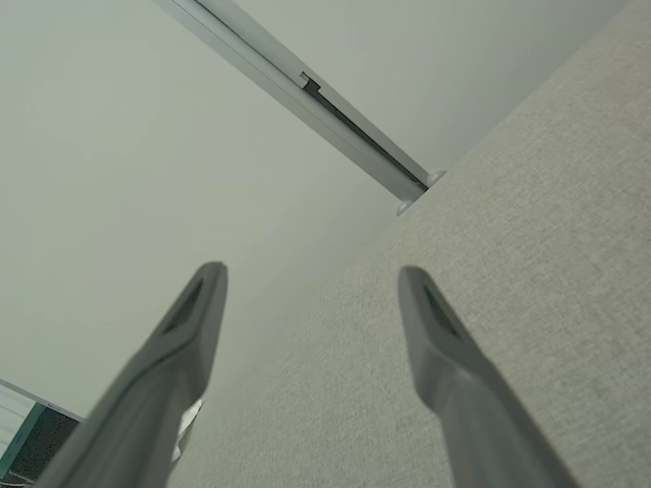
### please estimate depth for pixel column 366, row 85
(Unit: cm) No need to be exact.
63

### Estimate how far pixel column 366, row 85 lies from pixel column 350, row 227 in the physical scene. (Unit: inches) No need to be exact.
9

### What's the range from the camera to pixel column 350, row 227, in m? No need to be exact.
0.76

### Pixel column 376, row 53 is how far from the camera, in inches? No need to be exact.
24

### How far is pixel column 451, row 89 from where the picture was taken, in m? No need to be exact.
0.63

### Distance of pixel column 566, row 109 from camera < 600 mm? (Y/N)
Y

